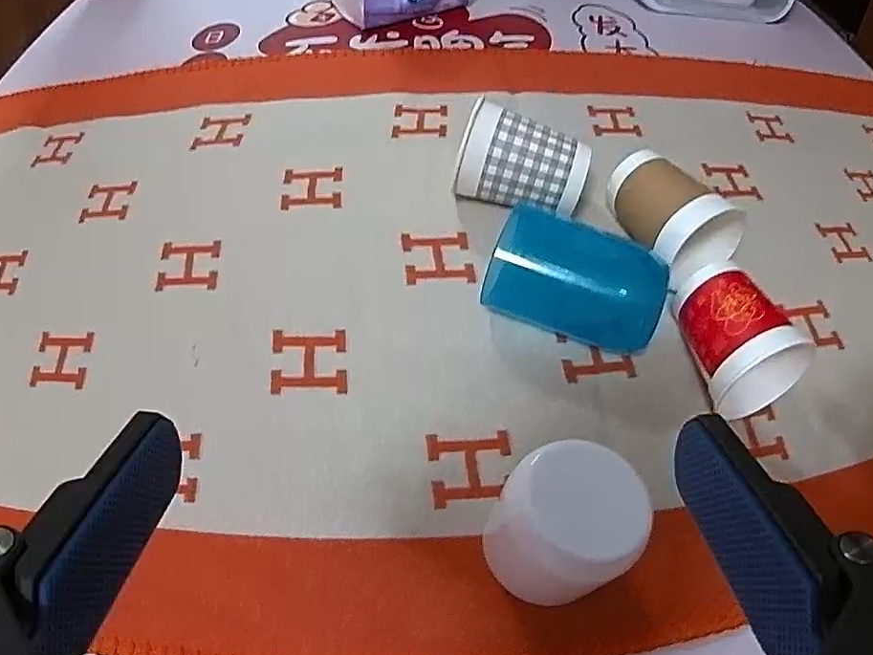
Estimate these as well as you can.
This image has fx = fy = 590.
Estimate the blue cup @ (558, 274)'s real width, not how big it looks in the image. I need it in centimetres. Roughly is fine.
approx. 6 centimeters
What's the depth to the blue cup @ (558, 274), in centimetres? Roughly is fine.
approx. 32 centimeters
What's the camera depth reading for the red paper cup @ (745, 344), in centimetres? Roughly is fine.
approx. 28 centimeters
